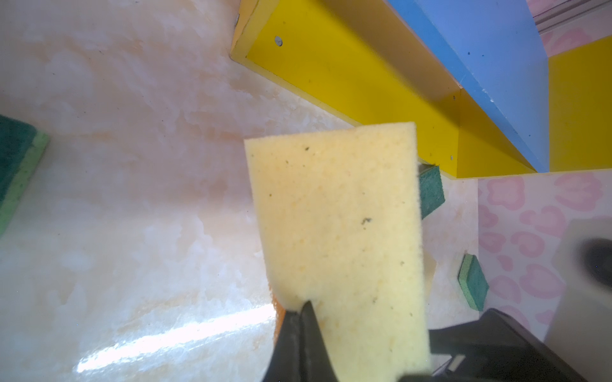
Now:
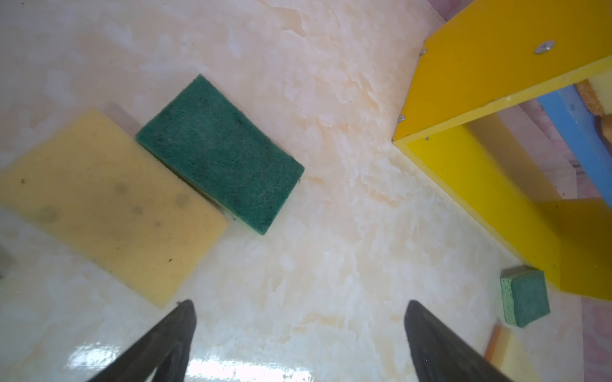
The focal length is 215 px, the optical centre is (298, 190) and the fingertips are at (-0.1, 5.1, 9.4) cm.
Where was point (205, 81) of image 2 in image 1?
out of view
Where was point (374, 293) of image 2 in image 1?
[239, 250]
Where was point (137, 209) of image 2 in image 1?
out of view
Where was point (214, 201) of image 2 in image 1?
out of view
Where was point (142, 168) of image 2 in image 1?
out of view
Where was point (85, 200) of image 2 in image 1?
out of view
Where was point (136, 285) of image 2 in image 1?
out of view
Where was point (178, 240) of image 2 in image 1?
out of view
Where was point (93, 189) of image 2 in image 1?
out of view
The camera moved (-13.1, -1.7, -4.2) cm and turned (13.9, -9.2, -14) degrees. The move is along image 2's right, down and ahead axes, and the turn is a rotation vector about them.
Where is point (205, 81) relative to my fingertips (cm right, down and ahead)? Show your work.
In image 1: out of view, so can't triangulate
Depth ≈ 17.2 cm
Right of the camera ≈ -7.4 cm
Down from the camera ≈ -8.2 cm
Offset = (right, down, depth) − fingertips = (-7.4, -8.2, 17.2) − (-0.1, 5.1, 9.4) = (-7.3, -13.3, 7.8) cm
Between the fingers? no
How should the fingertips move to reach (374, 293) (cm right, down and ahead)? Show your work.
In image 1: (239, 250)
Lens distortion: small
Corrected for the turn = (239, 250) rotated by (-13.9, 9.2, 14) degrees = (251, 294)
Parallax in x = 251 − 374 = -123 px
Pixels from centre = 251 − 298 = -47 px
Depth = (focal length × move right − pixels from centre × move ahead) ÷ parallax = (215 × (-13.1) − (-47) × (-4.2)) ÷ (-123) = (-2816.5 − 197.4) ÷ (-123) = -3013.9 ÷ (-123) = 24.5 cm
Right of the camera ≈ 8.8 cm
Down from the camera ≈ 11.1 cm
Offset = (right, down, depth) − fingertips = (8.8, 11.1, 24.5) − (-0.1, 5.1, 9.4) = (8.9, 6.0, 15.1) cm
Between the fingers? no
